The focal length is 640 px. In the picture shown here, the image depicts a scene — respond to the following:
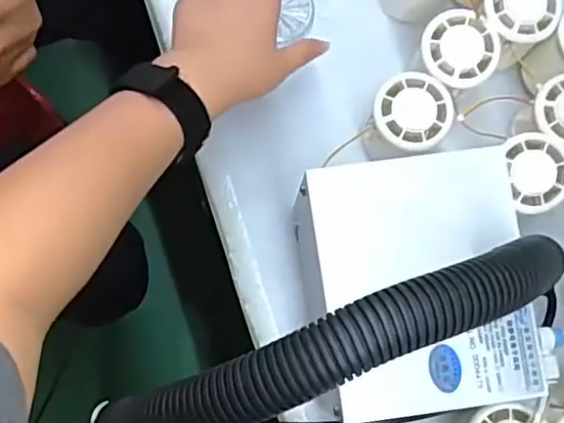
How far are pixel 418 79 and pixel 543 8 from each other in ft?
0.35

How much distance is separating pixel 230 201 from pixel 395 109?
0.14 metres

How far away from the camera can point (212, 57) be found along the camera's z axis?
1.289ft

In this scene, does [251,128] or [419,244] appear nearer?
[419,244]

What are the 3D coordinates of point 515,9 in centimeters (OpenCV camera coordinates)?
(16.9, -14.5, 48.8)

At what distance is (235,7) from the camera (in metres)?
0.42

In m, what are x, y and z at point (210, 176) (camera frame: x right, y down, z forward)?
(-0.057, -0.026, 0.506)

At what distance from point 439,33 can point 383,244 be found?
0.584 feet

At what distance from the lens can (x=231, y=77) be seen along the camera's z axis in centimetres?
40.4

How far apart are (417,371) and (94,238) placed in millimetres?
255

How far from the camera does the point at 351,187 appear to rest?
0.40m

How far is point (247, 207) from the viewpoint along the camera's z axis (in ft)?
1.64

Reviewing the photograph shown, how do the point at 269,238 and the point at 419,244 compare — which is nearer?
the point at 419,244

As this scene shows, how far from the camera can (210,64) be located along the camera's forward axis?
1.283 ft

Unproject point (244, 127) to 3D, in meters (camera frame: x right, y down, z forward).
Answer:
(-0.030, -0.065, 0.512)

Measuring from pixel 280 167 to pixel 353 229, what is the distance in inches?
4.93

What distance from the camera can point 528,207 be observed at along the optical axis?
18.24 inches

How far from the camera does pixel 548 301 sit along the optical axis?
0.48m

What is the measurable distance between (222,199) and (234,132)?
0.05 m

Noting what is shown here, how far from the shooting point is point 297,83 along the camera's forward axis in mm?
520
